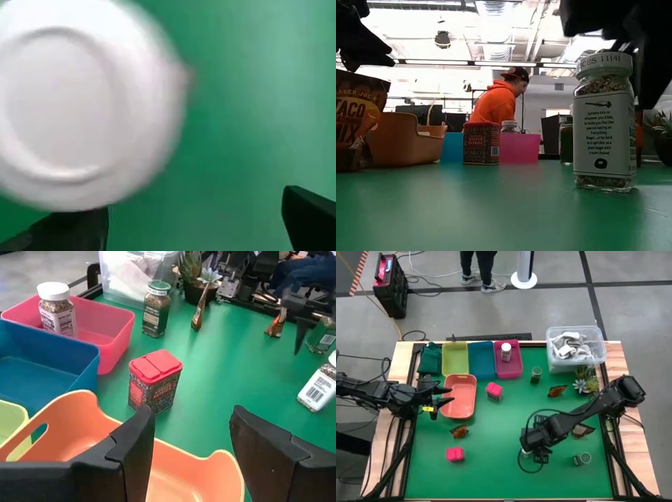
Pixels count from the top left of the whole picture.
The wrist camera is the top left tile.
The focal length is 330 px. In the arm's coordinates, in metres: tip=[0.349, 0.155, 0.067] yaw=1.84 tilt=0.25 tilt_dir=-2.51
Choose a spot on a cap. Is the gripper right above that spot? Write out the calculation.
Cap: at (65, 98)
Spot straight below the gripper: (201, 159)
Offset right in the image ~ -0.031 m
Offset up in the image ~ 0.032 m
Image right, in the arm's axes = (cos(yaw), sin(yaw)) = (cos(1.84), sin(1.84)) = (-0.266, 0.964)
Image up, in the arm's axes = (-sin(yaw), cos(yaw)) = (-0.964, -0.266)
Move = offset right * image right + offset up * image up = -0.031 * (-0.266, 0.964) + 0.032 * (-0.964, -0.266) = (-0.023, -0.038) m
Target = tip + move = (0.349, 0.155) + (-0.023, -0.038) = (0.326, 0.117) m
Distance to move = sqrt((-0.023)**2 + (-0.038)**2) = 0.044 m
Lined up (within 0.02 m)? 0.044 >= 0.02, so no
